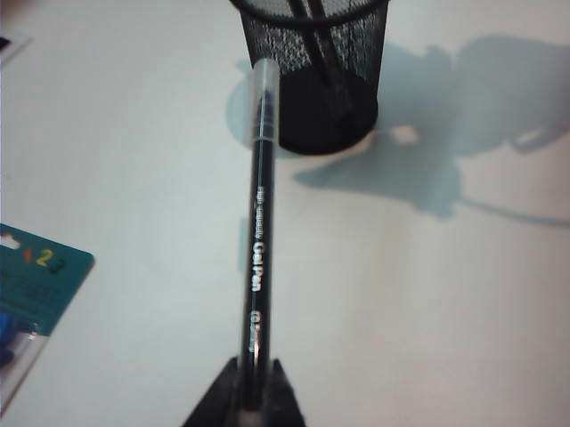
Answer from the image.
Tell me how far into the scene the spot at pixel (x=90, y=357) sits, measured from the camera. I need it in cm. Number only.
21.7
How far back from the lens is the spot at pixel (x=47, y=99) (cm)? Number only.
32.1
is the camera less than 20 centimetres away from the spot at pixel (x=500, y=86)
No
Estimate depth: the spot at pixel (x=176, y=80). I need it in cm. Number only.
31.9
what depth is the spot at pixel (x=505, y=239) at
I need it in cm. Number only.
22.9
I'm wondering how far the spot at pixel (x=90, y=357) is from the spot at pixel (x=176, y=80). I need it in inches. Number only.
8.2
